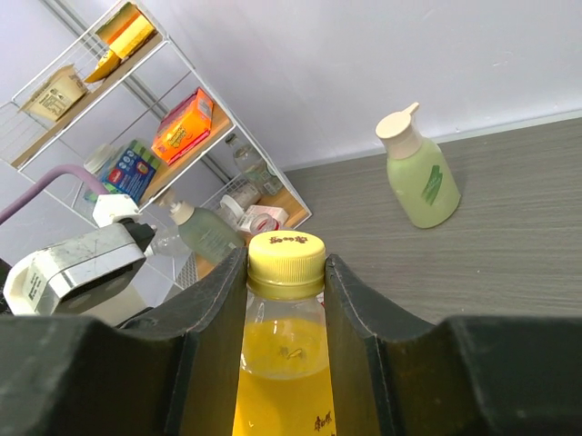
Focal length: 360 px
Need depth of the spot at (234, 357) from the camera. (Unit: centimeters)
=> 10.9cm
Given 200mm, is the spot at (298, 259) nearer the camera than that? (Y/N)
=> Y
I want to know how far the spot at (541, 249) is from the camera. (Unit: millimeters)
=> 433mm
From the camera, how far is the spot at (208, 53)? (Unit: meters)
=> 0.739m
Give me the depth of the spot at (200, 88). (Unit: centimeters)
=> 68.8cm
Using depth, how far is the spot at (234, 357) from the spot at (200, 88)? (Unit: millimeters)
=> 669mm
